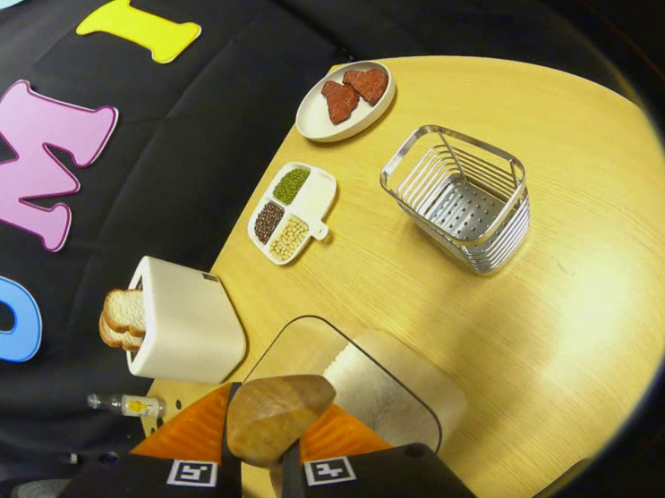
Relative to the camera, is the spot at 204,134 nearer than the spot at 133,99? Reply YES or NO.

NO

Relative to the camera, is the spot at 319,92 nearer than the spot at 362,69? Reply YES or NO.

NO

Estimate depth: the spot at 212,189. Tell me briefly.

That's 62.5 cm.

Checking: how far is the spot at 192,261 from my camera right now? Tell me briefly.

Roughly 63.7 cm from the viewpoint.

